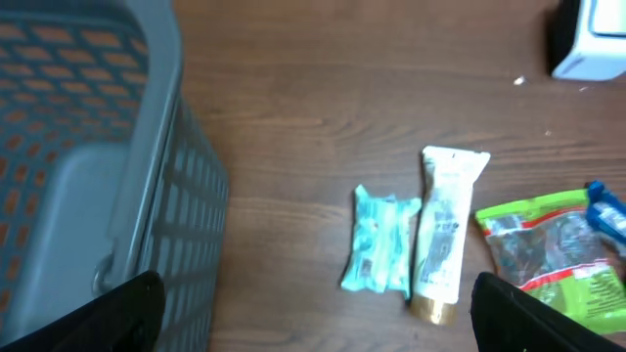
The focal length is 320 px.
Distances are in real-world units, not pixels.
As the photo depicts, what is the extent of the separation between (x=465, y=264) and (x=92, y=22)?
440 mm

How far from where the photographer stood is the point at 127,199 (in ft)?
0.472

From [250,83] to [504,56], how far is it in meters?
0.377

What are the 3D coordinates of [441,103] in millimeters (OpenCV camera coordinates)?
(181, -106, 451)

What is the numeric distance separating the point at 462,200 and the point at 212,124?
0.344m

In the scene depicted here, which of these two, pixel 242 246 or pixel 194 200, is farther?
pixel 242 246

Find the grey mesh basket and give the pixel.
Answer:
(147, 147)

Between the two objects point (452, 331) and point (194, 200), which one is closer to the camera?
point (194, 200)

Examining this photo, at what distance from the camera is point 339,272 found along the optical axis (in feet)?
1.320

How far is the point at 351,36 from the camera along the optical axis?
48.1cm

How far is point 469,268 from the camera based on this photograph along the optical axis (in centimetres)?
39.9

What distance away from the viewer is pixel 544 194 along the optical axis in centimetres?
41.8

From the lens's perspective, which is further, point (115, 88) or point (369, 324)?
point (369, 324)

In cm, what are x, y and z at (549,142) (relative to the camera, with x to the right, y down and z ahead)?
(32.4, -4.8, 43.4)

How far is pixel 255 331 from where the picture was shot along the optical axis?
38.9 cm

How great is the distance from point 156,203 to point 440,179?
0.329 metres

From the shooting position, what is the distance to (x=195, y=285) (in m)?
0.277

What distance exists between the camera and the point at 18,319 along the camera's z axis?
0.362 meters
